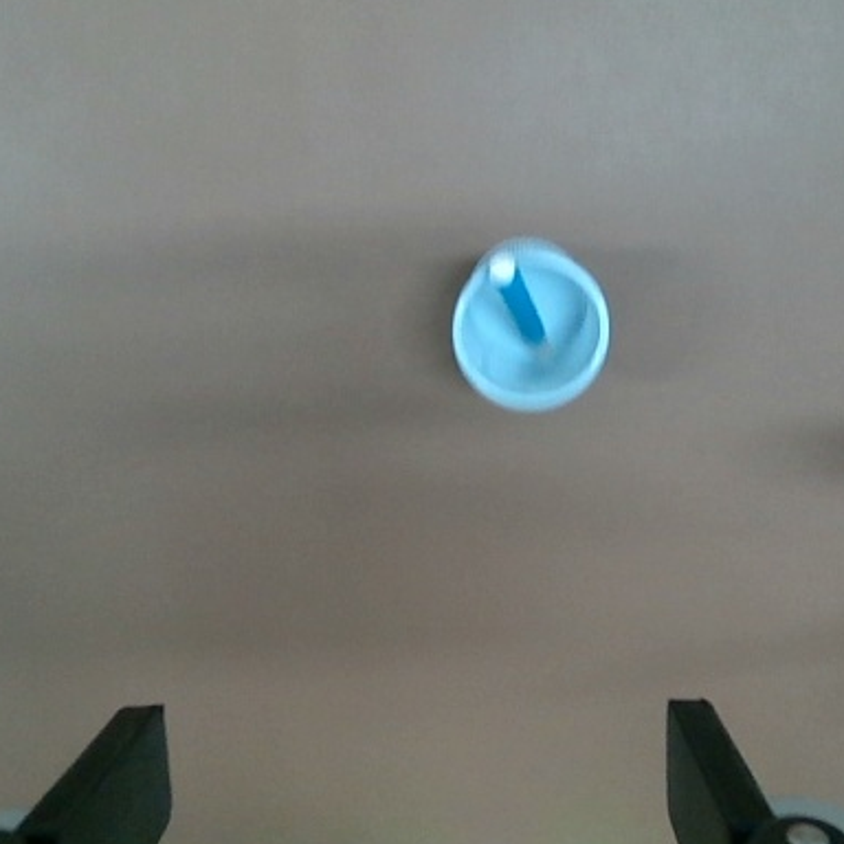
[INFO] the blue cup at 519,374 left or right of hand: right
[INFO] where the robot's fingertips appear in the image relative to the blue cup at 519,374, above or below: below
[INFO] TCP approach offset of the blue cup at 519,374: 39 centimetres
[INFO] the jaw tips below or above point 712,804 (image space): above
